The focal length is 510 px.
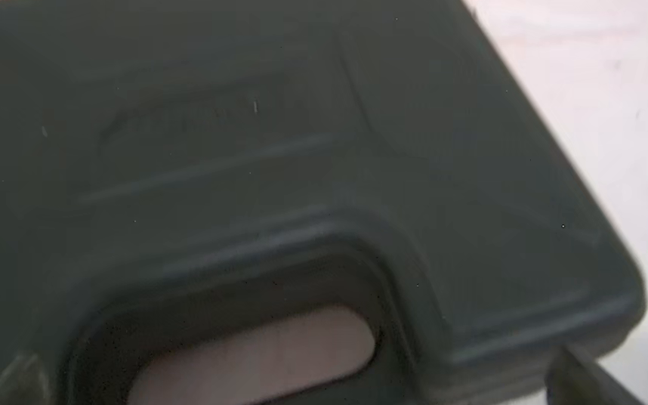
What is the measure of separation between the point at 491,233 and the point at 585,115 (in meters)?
0.134

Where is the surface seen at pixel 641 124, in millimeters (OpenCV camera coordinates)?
(151, -36, 248)

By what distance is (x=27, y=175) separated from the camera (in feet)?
0.535

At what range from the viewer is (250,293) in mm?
165

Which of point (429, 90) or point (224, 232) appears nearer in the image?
point (224, 232)

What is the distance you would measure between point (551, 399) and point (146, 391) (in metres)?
0.143

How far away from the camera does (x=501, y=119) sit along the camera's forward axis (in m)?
0.170

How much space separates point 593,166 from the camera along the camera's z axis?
238 mm

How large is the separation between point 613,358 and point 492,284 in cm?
8.7

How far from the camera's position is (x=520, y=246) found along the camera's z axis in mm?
152

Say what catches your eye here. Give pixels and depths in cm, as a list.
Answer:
- closed black case (211, 159): 16.5 cm

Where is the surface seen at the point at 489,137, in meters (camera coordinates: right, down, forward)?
(0.053, -0.021, 0.167)

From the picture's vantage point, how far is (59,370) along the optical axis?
0.141m

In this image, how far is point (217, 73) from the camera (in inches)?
7.12

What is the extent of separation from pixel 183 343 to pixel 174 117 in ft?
0.238

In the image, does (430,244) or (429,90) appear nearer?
(430,244)

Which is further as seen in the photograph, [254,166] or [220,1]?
[220,1]

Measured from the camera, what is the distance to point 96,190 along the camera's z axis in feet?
0.525
